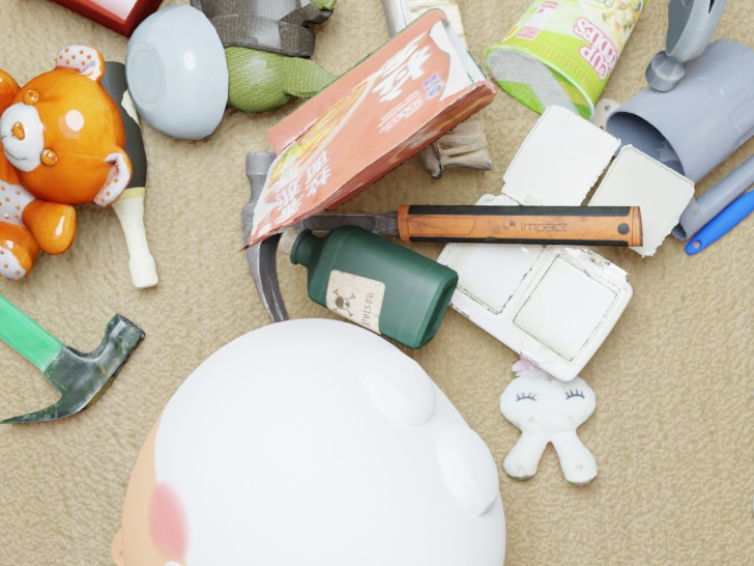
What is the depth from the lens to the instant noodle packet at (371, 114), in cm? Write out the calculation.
Edge pixels: (246, 244), (485, 75)
True span across the line of sight ≈ 18.8 cm
Span in the image = √((485 − 246)² + (244 − 75)²) = 293 px
Focal length ≈ 950 px
Depth = focal length × true span / span in the image = 950 × 18.8 / 293 = 61.0 cm
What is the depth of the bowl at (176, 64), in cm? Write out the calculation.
Edge pixels: (176, 5), (176, 138)
True span across the line of sight ≈ 10.5 cm
Span in the image = 138 − 5 = 133 px
Depth = focal length × true span / span in the image = 950 × 10.5 / 133 = 75.0 cm
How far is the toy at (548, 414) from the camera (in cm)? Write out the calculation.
Edge pixels: (523, 357), (523, 480)
True span across the line of sight ≈ 10.0 cm
Span in the image = 480 − 357 = 123 px
Depth = focal length × true span / span in the image = 950 × 10.0 / 123 = 77.2 cm
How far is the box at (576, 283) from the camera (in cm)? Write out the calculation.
Edge pixels: (620, 142), (496, 339)
True span across the line of sight ≈ 18.0 cm
Span in the image = √((620 − 496)² + (339 − 142)²) = 233 px
Depth = focal length × true span / span in the image = 950 × 18.0 / 233 = 73.4 cm
